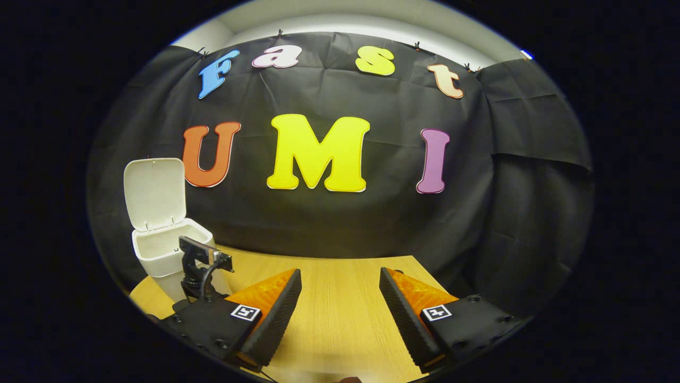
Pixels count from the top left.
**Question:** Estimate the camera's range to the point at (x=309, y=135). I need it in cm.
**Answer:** Close to 55.0 centimeters.

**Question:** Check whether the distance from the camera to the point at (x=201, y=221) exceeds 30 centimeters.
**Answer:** Yes

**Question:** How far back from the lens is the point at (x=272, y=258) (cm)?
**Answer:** 62.5 centimeters from the camera.

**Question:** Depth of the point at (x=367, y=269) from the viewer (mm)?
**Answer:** I'd estimate 616 millimeters.

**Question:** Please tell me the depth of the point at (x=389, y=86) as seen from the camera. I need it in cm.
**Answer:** It's about 54.9 centimeters away.

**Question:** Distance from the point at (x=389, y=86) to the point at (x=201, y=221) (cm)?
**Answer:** Close to 103.0 centimeters.

